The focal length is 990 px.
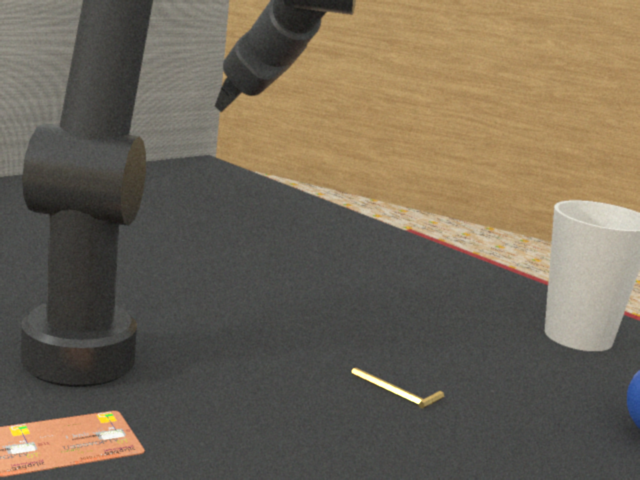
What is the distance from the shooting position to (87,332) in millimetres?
667

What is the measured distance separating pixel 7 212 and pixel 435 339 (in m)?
0.46

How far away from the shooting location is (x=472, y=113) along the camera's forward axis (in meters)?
4.18

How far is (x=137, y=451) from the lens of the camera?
59.6 centimetres

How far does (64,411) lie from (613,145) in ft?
11.87

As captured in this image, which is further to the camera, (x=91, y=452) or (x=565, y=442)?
(x=565, y=442)

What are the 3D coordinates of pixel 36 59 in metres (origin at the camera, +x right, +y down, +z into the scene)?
(-0.316, -0.201, 1.100)

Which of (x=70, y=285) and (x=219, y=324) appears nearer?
(x=70, y=285)

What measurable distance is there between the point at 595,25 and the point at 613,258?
3.31 metres

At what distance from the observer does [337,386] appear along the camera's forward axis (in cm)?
71.1

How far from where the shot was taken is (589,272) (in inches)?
31.55

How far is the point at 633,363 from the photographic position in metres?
0.81

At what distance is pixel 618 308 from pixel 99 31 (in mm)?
470

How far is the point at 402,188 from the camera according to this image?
4.40 meters

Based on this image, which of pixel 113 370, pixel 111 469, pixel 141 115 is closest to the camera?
pixel 111 469

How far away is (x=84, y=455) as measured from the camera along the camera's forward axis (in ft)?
1.92

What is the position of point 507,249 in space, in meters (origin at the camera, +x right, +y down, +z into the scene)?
(0.758, 0.038, 3.986)
